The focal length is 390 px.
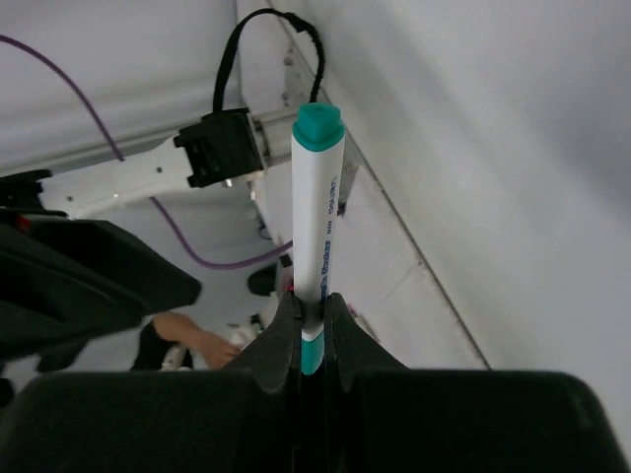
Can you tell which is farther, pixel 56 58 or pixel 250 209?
pixel 250 209

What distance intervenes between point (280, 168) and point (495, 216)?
1.718 ft

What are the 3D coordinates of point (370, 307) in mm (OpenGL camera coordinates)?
(68, -95, -556)

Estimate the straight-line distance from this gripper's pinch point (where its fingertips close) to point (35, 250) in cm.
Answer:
11.9

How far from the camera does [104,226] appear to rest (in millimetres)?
227

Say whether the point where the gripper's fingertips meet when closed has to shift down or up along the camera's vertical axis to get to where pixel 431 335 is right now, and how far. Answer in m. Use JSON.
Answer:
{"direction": "down", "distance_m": 0.079}

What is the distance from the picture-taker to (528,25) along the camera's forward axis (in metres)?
0.202

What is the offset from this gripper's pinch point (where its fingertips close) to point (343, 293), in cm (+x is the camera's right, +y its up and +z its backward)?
(3.8, -6.5, -50.0)

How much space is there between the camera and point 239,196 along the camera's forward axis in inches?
48.99

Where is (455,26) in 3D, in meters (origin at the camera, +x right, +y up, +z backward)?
(0.085, 0.139, -0.247)

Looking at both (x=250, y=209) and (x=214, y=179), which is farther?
(x=250, y=209)

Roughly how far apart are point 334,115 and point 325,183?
0.017 metres

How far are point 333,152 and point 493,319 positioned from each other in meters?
0.274

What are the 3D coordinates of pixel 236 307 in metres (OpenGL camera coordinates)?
(-0.444, -0.342, -1.992)

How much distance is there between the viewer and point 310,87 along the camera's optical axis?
470 millimetres

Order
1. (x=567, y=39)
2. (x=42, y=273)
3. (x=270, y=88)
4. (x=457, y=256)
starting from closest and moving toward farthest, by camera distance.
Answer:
(x=42, y=273)
(x=567, y=39)
(x=457, y=256)
(x=270, y=88)

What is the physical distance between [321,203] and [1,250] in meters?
0.142

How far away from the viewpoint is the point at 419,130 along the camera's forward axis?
318mm

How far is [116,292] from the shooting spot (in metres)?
0.161

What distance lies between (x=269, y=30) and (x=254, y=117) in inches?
6.81

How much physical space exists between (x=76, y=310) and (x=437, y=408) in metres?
0.173

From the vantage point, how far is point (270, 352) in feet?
0.283

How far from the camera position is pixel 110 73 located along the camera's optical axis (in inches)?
27.52

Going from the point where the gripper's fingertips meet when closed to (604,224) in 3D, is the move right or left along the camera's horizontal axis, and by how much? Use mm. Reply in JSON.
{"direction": "right", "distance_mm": 151}

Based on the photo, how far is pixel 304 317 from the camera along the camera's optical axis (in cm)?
11.1

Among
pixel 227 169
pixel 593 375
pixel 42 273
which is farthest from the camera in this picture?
pixel 227 169

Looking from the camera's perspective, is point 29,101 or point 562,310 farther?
point 29,101
